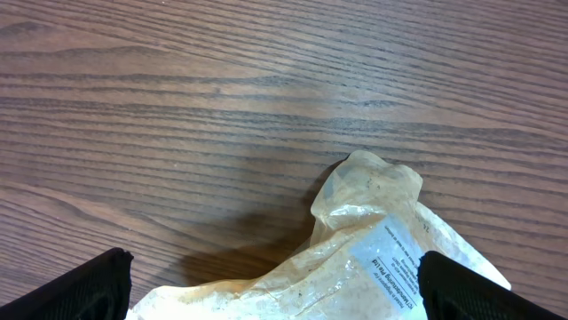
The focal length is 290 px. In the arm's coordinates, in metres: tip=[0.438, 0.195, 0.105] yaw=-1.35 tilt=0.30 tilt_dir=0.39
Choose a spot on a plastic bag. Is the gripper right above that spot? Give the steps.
Plastic bag: pixel (348, 279)
Spot straight below the gripper: (290, 188)
Gap right in the picture ~ 0.032 m
Gap up in the picture ~ -0.032 m
Picture right, in the arm's axes = (cos(yaw), sin(yaw)) = (cos(-1.35), sin(-1.35)) = (0.219, -0.976)
Picture up, in the arm's axes = (-sin(yaw), cos(yaw)) = (0.976, 0.219)
Move = gap right * picture right + gap up * picture up = 0.032 * (0.219, -0.976) + (-0.032) * (0.976, 0.219) = (-0.024, -0.038) m
Goal = tip + move = (0.438, 0.195) + (-0.024, -0.038) = (0.414, 0.157) m
Length of the move = sqrt((-0.024)**2 + (-0.038)**2) = 0.045 m
Lined up (within 0.02 m)? 0.045 >= 0.02, so no
